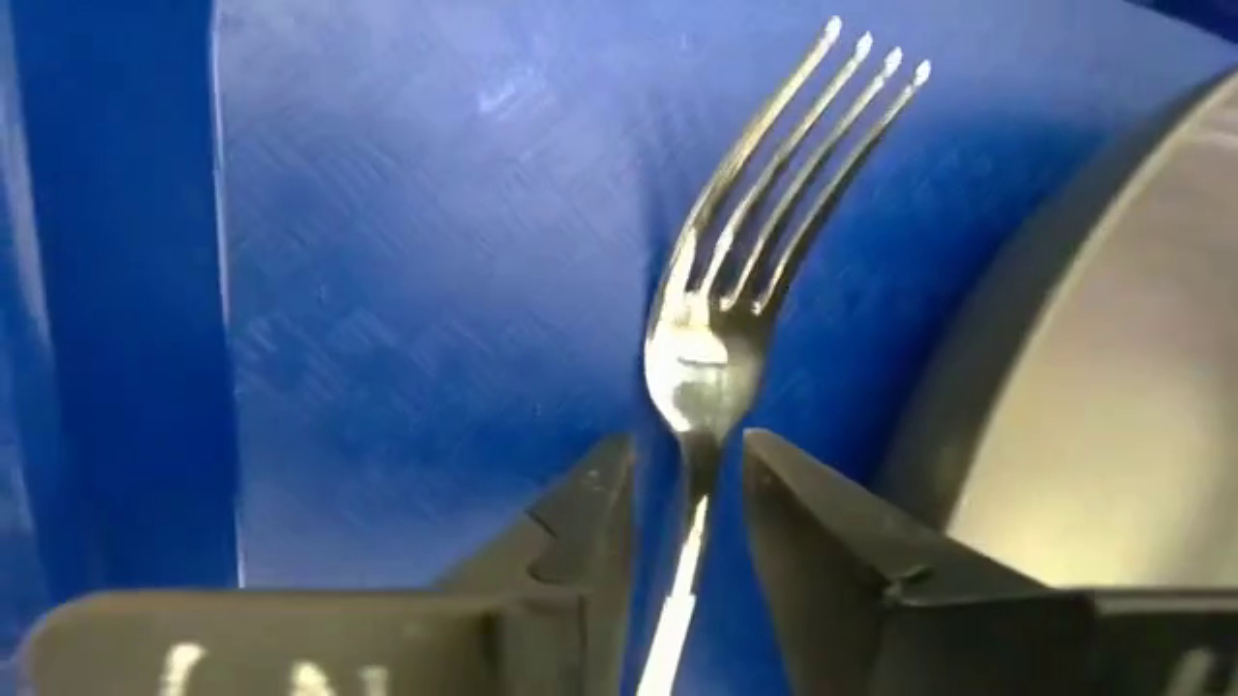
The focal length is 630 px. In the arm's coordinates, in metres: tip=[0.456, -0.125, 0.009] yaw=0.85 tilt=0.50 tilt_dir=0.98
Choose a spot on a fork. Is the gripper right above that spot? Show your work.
Fork: at (707, 372)
Going straight down, the gripper lands at: (676, 459)
Gap right in the image ≈ 0.006 m
Gap up in the image ≈ 0.016 m
Image right, in the arm's axes = (cos(yaw), sin(yaw)) = (cos(0.85), sin(0.85)) = (0.660, 0.751)
Image up, in the arm's axes = (-sin(yaw), cos(yaw)) = (-0.751, 0.660)
Move = gap right · image right + gap up · image up = 0.006 · (0.660, 0.751) + 0.016 · (-0.751, 0.660) = (-0.008, 0.015) m
Target = tip + move = (0.456, -0.125) + (-0.008, 0.015) = (0.448, -0.110) m
Distance to move = √((-0.008)² + 0.015²) = 0.017 m
Lined up (within 0.02 m)? 0.017 < 0.02, so yes
